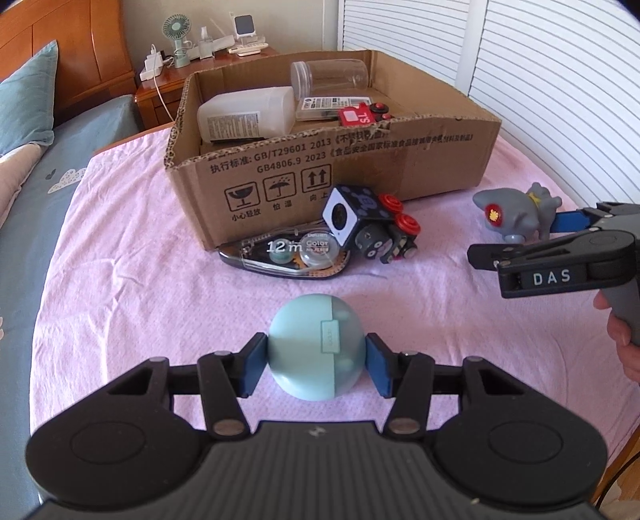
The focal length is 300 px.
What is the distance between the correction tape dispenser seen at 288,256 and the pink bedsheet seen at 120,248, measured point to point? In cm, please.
14.7 cm
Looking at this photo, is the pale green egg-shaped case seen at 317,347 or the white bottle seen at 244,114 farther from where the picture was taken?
the white bottle
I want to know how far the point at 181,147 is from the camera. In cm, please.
17.9 cm
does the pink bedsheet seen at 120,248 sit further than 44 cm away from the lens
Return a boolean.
false
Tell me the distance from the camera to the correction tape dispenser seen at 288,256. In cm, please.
19.2 cm
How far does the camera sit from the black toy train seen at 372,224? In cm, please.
17.5 cm
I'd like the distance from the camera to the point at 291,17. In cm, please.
90.9 cm
